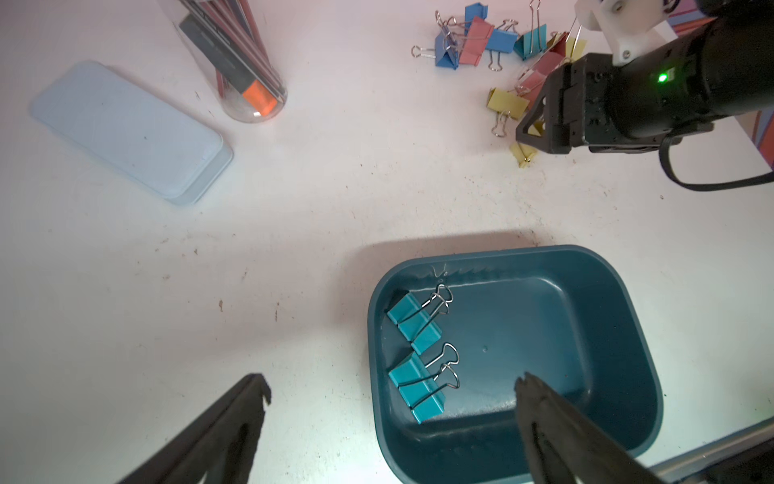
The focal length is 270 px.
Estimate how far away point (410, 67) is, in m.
0.404
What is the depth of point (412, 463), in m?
0.208
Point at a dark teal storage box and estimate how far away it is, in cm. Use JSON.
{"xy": [541, 316], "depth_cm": 30.0}
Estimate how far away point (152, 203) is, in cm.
30.1
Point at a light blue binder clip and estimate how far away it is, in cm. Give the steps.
Location: (409, 315)
Endpoints: (402, 333), (452, 293)
Apparent size = sqrt((452 - 402)^2 + (333 - 293)^2) = 64 px
Actual size ≈ 6.9 cm
Depth = focal length * actual size / apparent size = 270 * 6.9 / 64 = 29.1 cm
